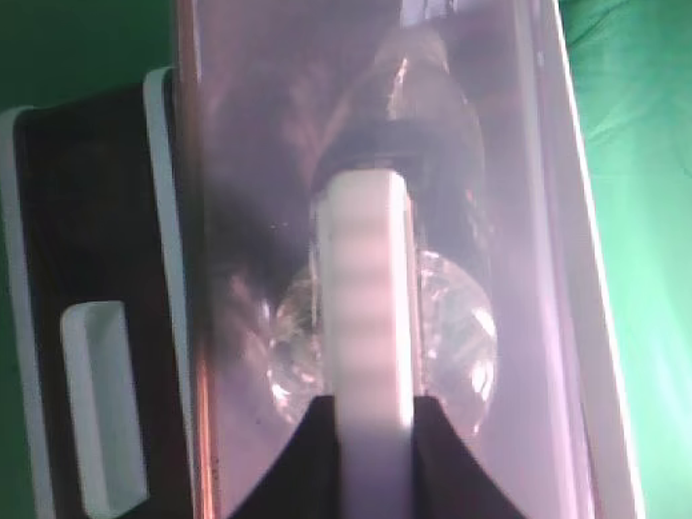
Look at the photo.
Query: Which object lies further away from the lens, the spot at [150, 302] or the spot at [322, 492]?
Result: spot at [150, 302]
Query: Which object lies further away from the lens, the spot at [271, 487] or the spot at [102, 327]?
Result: spot at [102, 327]
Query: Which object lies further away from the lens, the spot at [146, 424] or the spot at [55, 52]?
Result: spot at [55, 52]
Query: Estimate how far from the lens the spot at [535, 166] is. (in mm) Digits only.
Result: 272
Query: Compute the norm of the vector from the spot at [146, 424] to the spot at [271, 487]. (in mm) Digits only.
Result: 268
